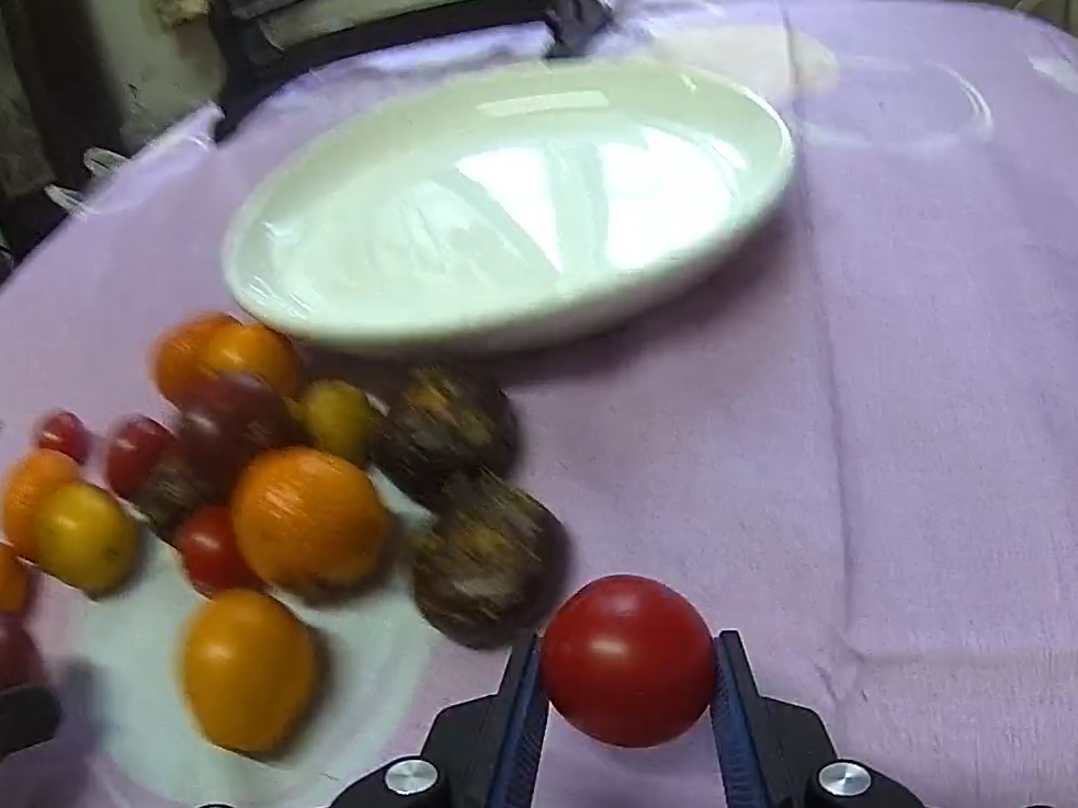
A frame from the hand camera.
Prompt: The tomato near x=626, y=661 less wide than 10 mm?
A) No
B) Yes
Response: A)

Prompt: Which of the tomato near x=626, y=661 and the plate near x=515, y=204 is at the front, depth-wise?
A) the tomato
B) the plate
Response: A)

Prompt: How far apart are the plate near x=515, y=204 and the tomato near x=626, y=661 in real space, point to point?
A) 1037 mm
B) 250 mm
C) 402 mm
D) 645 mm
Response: B)

